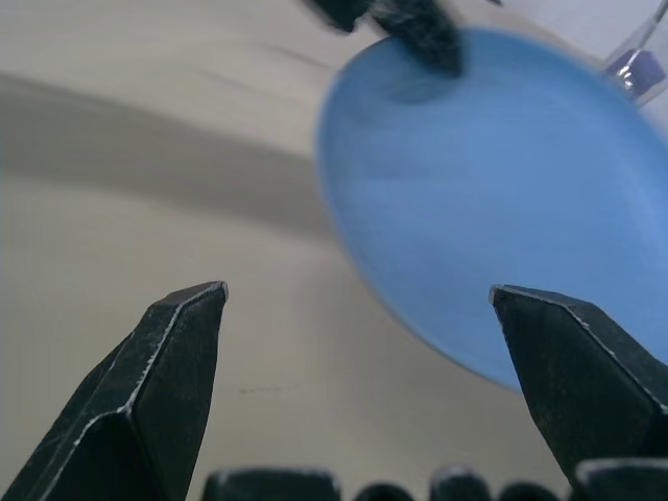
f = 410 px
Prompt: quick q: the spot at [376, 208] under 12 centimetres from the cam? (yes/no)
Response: no

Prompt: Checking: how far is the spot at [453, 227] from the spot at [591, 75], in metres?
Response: Somewhere around 0.136 metres.

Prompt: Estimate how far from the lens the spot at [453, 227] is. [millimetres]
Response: The depth is 183 millimetres.

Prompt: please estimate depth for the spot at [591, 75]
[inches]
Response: I'd say 9.0 inches.

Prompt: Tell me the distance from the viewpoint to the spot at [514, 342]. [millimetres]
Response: Somewhere near 94 millimetres.

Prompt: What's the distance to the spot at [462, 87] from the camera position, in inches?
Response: It's 8.9 inches away.

